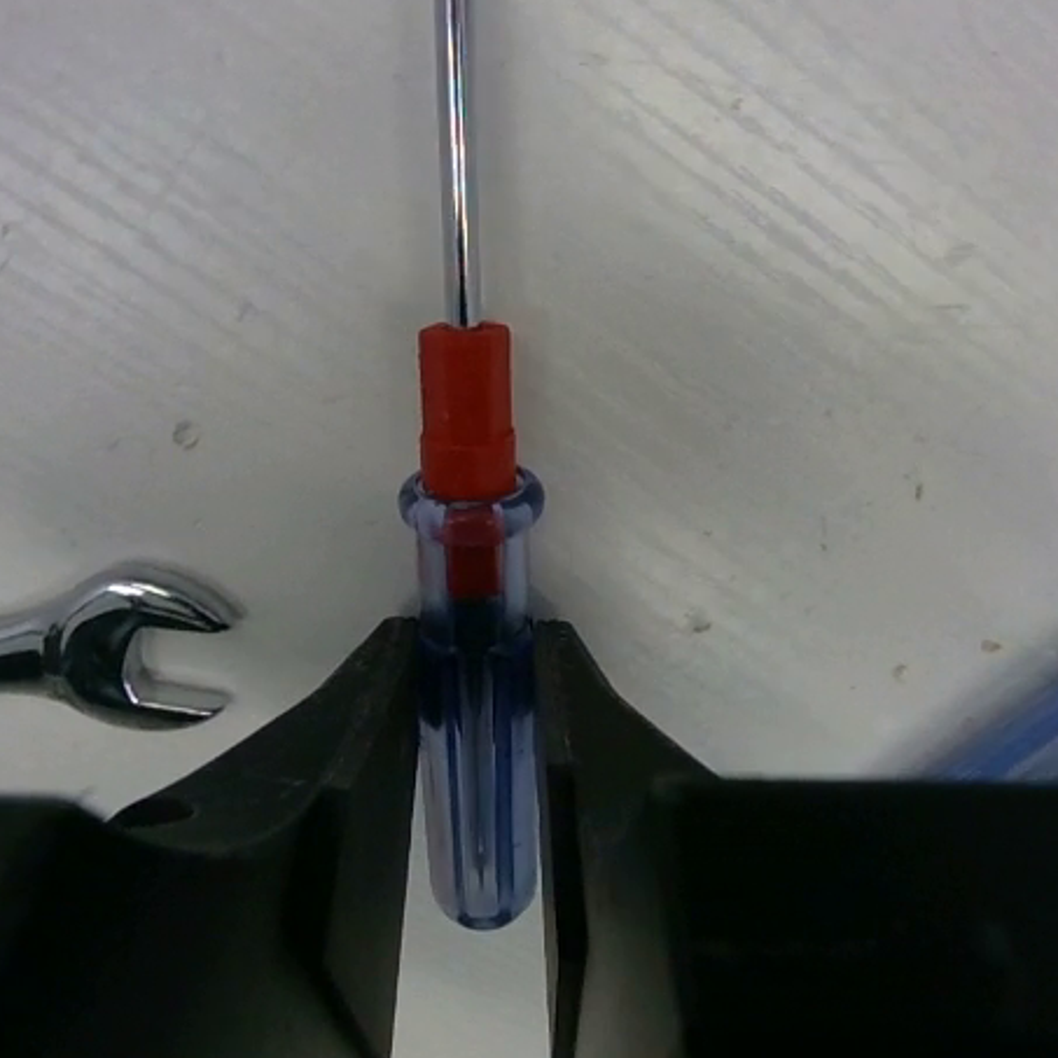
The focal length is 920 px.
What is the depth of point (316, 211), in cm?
12.3
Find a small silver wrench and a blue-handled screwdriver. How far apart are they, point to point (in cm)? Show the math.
Small silver wrench: pixel (71, 650), depth ≈ 14.4 cm
Blue-handled screwdriver: pixel (470, 505), depth ≈ 12.9 cm
Difference in the image plane ≈ 6.8 cm
Depth difference = 14.4 - 12.9 = 1.5 cm
Straight-line distance = √(difference in the image plane² + depth difference²) = √(6.8² + 1.5²) = 7.0 cm
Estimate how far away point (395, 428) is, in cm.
13.6
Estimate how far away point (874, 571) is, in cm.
15.0
